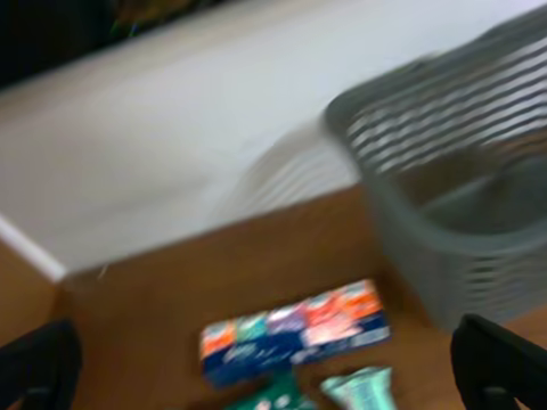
The camera's distance to pixel x=172, y=164 comes out to 67.6 centimeters.
The range from the camera to pixel x=440, y=39 is 58.3 centimeters.
Looking at pixel x=386, y=90 and pixel x=35, y=137, what sits nearer the lens is pixel x=386, y=90.
